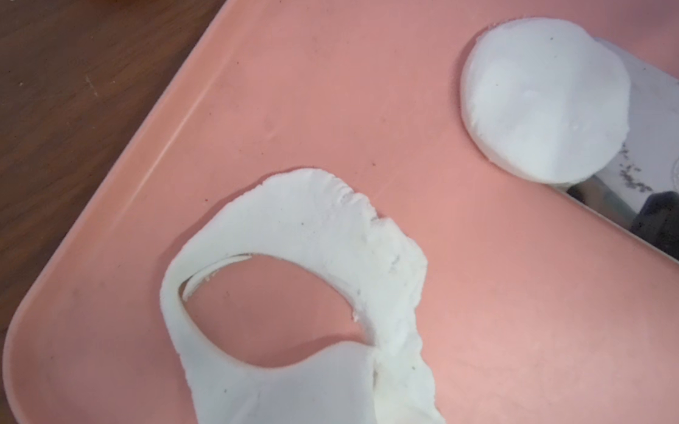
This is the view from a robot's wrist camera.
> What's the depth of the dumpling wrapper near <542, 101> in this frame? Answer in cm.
17.1
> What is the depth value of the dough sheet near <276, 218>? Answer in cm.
15.9
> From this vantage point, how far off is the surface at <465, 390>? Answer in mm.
169
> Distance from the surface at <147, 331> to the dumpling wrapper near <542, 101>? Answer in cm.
17.7
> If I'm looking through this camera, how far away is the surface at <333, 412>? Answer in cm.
15.5
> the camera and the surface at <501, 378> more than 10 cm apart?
yes
